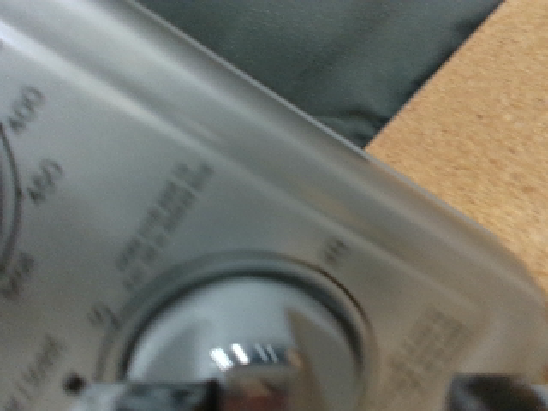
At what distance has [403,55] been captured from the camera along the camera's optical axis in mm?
329

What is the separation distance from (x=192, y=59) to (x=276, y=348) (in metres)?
0.041

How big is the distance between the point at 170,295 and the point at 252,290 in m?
0.012

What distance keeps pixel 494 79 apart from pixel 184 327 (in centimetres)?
23.9

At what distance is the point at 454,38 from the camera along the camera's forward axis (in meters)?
0.319

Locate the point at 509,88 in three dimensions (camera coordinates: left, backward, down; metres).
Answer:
(-0.108, -0.253, -0.056)

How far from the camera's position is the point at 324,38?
32.8 cm

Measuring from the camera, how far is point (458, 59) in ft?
0.998

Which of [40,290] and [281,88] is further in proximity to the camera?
[281,88]

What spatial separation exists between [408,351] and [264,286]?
2.8 cm

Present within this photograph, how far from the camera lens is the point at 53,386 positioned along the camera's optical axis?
0.078 meters

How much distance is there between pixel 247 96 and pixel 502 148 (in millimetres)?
193

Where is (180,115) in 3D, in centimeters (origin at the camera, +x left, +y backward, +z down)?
(1.4, -7.0, -1.2)

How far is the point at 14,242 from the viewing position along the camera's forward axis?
0.234 feet

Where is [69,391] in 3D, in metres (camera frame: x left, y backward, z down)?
(0.032, -0.079, 0.028)

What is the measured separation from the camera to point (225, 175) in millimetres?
72

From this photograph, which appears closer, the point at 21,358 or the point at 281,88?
the point at 21,358

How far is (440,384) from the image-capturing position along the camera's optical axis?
0.090m

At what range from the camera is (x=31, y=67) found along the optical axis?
6.5 cm
